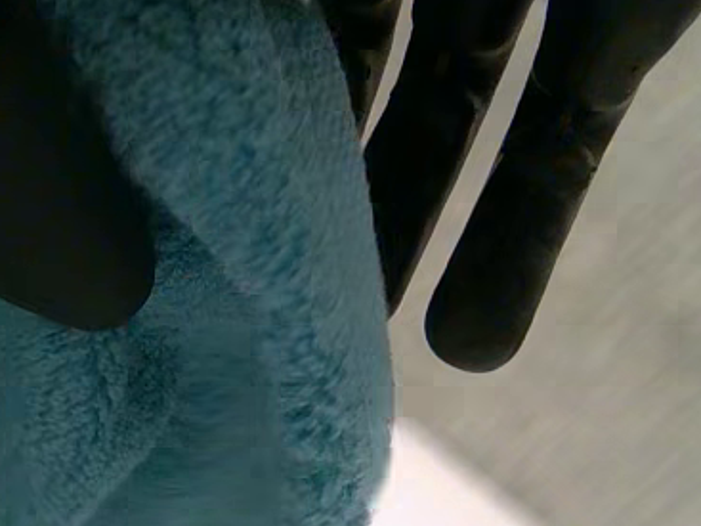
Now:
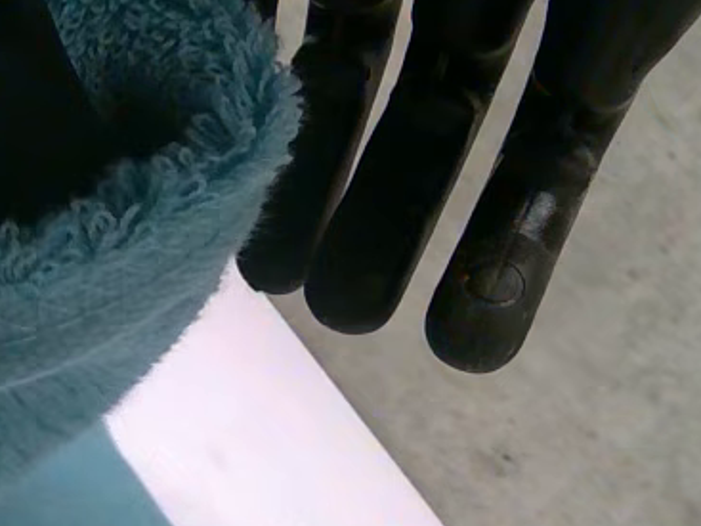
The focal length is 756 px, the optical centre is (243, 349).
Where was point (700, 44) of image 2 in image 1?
out of view
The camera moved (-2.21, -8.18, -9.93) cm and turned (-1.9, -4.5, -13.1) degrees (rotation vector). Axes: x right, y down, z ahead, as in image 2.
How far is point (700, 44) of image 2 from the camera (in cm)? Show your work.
In image 1: out of view, so can't triangulate
Depth by eye ~ 54.1 cm
